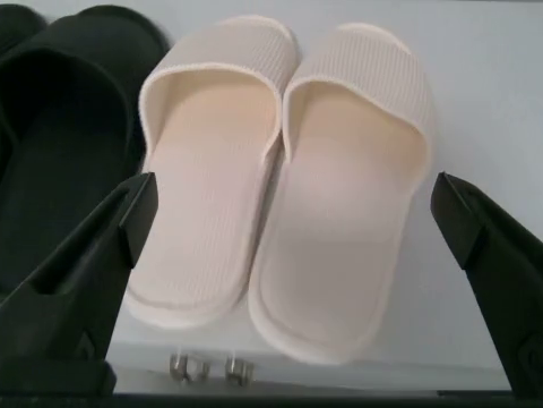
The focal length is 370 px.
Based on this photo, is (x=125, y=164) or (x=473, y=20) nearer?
(x=125, y=164)

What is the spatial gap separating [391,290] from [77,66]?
0.851 ft

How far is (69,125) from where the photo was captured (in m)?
0.251

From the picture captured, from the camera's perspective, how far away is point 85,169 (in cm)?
23.7

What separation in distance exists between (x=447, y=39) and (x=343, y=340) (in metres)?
0.277

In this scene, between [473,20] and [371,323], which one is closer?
[371,323]

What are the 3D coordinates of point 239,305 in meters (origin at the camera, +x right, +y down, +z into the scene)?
(-0.019, 0.058, 0.212)

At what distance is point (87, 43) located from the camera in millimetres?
265

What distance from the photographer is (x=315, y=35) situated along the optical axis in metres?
0.328

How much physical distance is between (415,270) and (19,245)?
0.769 ft

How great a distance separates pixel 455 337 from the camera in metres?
0.204

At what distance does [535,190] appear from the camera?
0.255 meters

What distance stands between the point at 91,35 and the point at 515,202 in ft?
1.073

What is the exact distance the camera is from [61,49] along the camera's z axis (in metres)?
0.249

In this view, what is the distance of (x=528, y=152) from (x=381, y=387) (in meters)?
0.200

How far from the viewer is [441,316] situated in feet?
0.684

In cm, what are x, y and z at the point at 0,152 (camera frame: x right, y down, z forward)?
(-18.4, -3.5, 24.9)

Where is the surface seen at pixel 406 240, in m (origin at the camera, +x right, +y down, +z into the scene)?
(0.084, 0.023, 0.230)

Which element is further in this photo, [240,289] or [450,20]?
[450,20]

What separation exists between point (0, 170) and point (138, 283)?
0.130m

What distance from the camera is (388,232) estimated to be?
0.229 m
